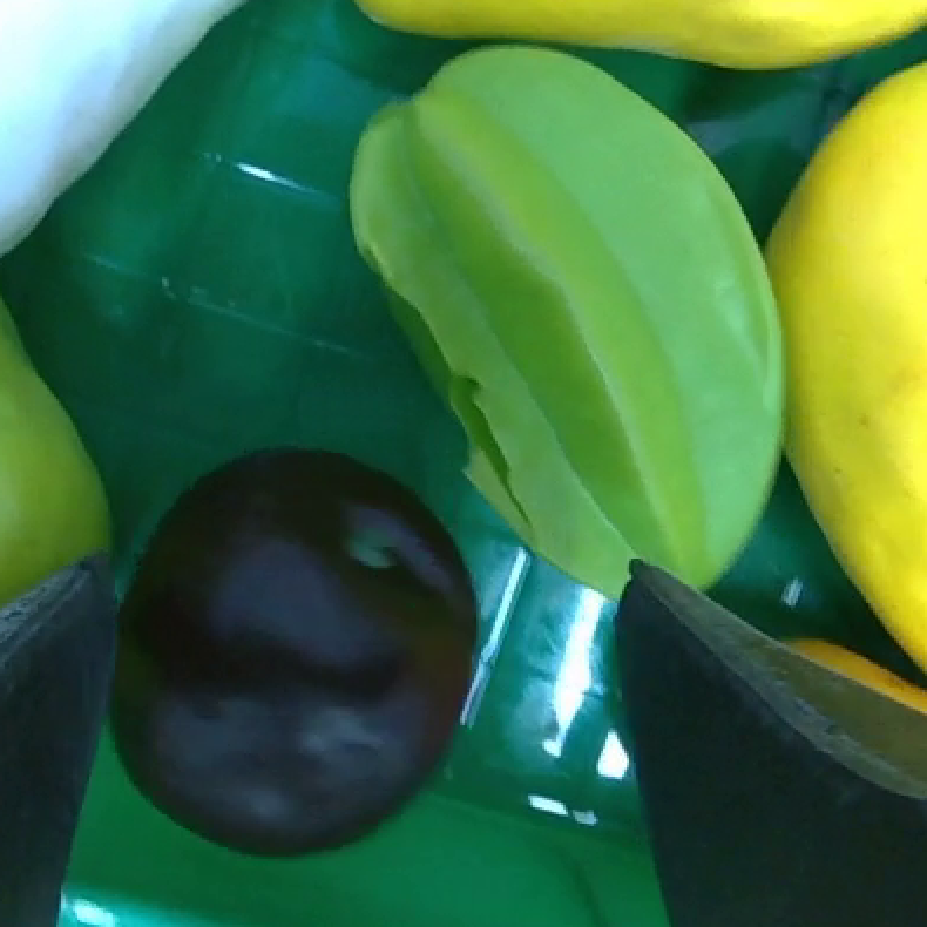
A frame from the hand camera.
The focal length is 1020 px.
If the ridged green fruit at (576, 301) tows the dark round fruit at (292, 641) behind it, which way is the pair heading in the image, right or left?
right
A curtain is raised over the photo from its bottom edge. Which of the dark round fruit at (292, 641) or the ridged green fruit at (576, 301) gets covered first?
the dark round fruit
If I'm looking into the lens and want the ridged green fruit at (576, 301) moved next to the dark round fruit at (292, 641), do I move it to my right or left?
right
